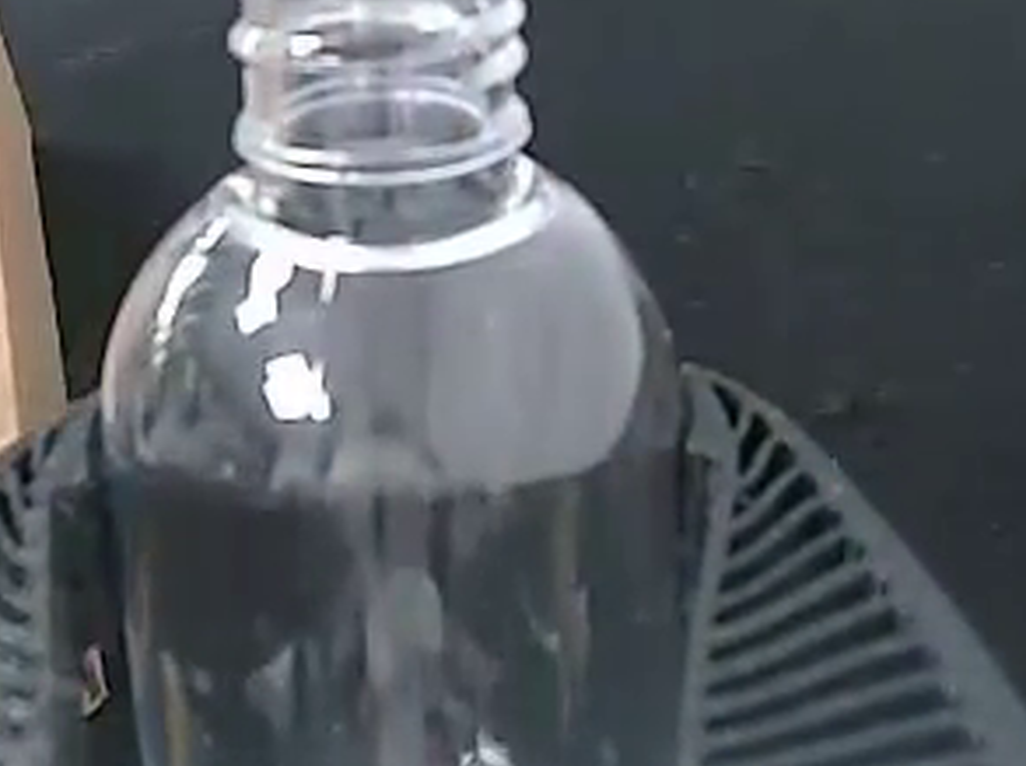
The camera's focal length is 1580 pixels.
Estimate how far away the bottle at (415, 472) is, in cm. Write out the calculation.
Actual size ≈ 4.1 cm
Edges: (106, 472), (677, 472)
Size in pixels = 677 - 106 = 571 px
Depth = focal length * actual size / size in pixels = 1580 * 4.1 / 571 = 11.3 cm
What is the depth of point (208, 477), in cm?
10.7
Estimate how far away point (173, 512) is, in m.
0.11
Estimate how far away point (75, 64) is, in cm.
35.5
